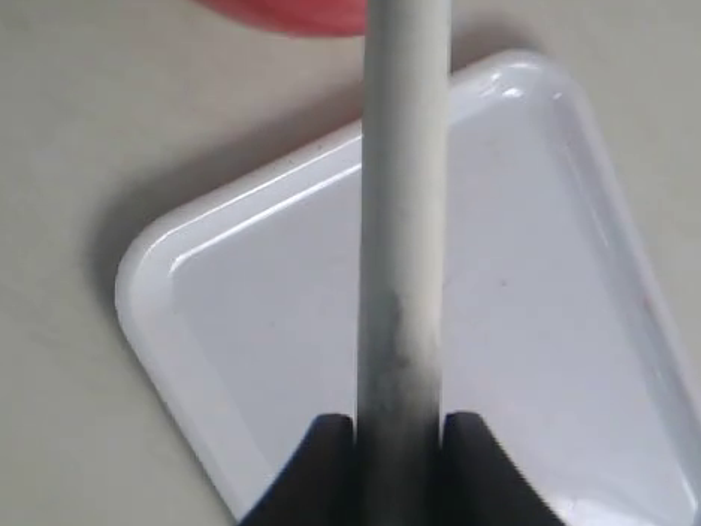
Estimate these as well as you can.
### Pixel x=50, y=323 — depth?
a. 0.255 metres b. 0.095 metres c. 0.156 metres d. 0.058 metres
a

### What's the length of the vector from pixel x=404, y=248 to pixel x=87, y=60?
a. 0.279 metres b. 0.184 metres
b

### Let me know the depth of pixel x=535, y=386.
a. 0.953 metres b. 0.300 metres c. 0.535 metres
b

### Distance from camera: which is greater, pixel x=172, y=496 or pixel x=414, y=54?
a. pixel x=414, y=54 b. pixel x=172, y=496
b

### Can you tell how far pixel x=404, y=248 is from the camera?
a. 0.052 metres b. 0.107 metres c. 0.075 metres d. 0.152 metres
b

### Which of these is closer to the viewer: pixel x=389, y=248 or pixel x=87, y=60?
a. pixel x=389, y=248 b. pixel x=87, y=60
a

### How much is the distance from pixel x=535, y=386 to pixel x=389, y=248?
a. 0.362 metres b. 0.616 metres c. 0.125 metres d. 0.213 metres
d

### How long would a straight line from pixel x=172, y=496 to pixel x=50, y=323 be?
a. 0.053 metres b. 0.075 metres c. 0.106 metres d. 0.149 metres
b

